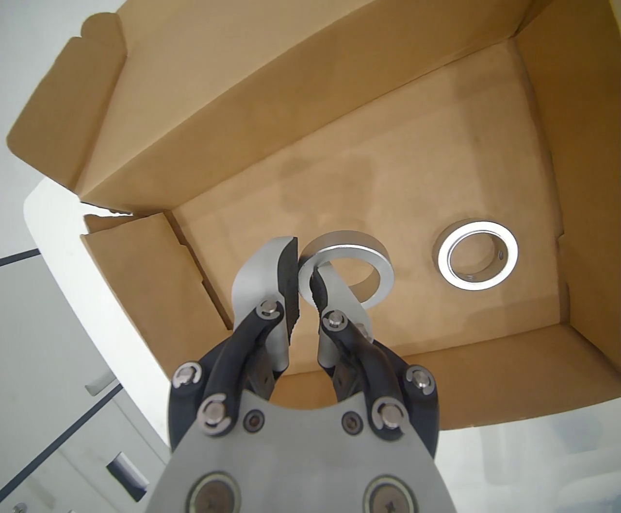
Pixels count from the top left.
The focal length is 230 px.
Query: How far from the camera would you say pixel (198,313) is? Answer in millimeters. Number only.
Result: 214
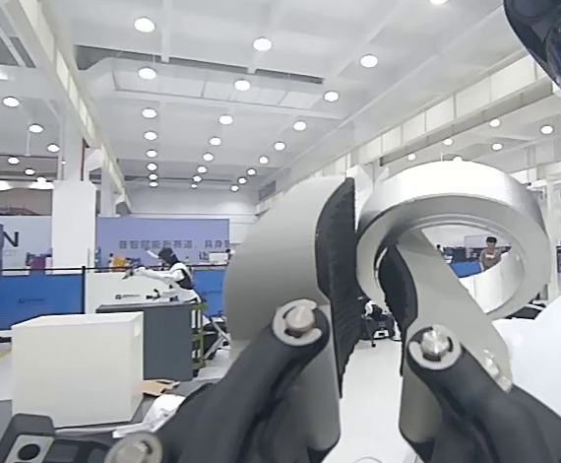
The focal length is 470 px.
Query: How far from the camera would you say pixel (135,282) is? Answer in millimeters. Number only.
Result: 5481
